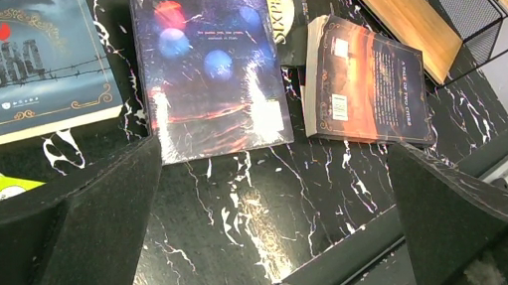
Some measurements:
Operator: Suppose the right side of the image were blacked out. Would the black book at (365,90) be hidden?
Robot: yes
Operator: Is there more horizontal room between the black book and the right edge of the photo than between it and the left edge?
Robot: no
